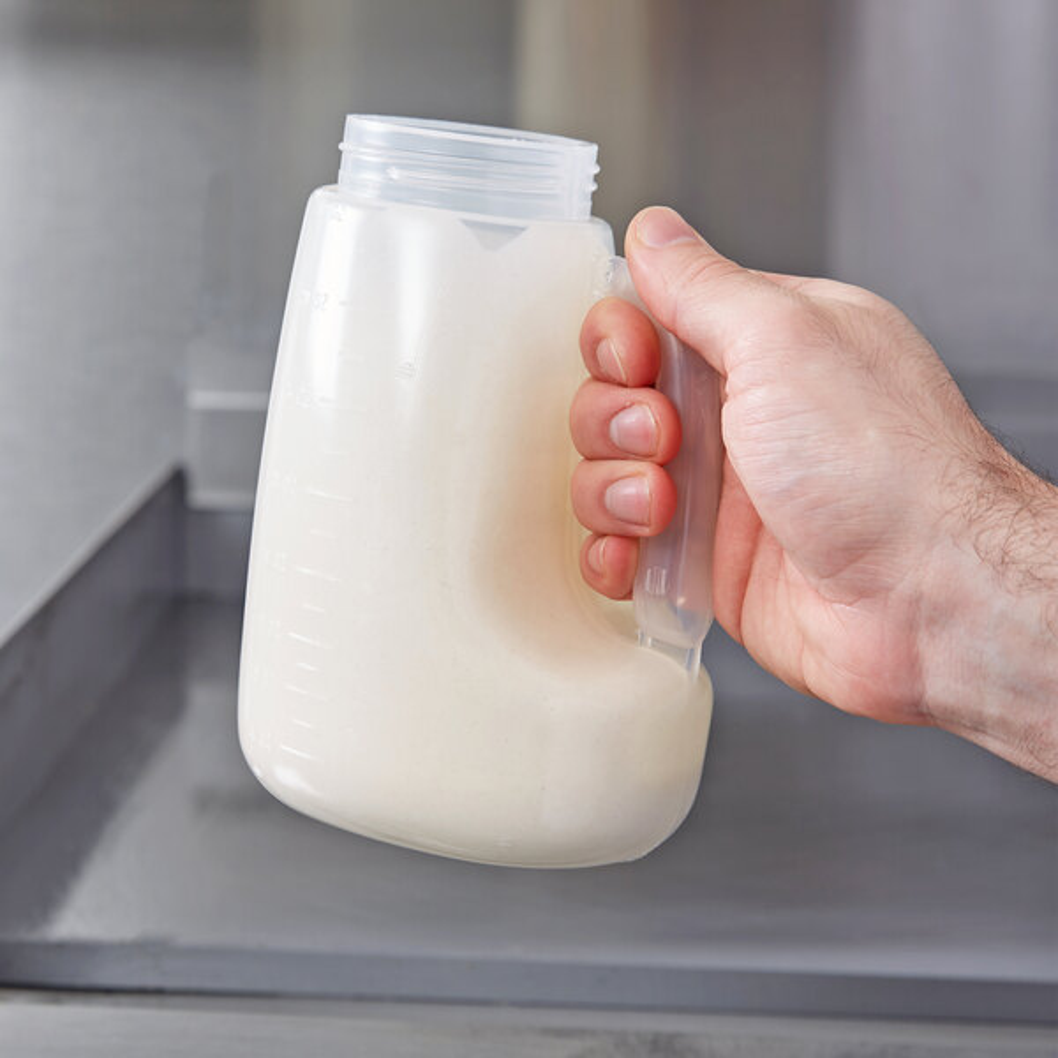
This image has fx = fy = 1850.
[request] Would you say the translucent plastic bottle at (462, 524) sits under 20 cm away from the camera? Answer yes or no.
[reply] no
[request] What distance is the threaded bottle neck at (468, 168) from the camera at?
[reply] 48.2 cm
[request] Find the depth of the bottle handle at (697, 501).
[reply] 52.4 cm
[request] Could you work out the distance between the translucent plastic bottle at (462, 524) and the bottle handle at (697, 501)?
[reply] 7.6 cm
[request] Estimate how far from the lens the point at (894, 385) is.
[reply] 55.3 cm
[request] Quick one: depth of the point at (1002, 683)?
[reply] 55.9 cm
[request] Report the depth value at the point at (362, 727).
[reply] 49.0 cm
